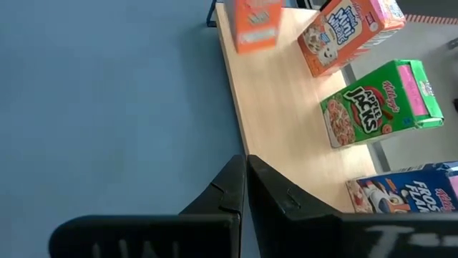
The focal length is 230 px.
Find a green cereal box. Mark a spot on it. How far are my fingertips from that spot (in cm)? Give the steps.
Where the fingertips would meet: pixel (249, 167), depth ~ 10.9 cm
Green cereal box: pixel (385, 104), depth ~ 24.9 cm
Forward = object depth - fingertip depth = 24.9 - 10.9 = 14.0 cm
Right of the fingertips ~ 16.1 cm
Down from the fingertips ~ -4.4 cm
Distance = sqrt(forward**2 + right**2 + down**2) = sqrt(14.0**2 + 16.1**2 + (-4.4)**2) = 21.8 cm
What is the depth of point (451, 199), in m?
0.21
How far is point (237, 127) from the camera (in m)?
0.34
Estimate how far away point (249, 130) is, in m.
0.30
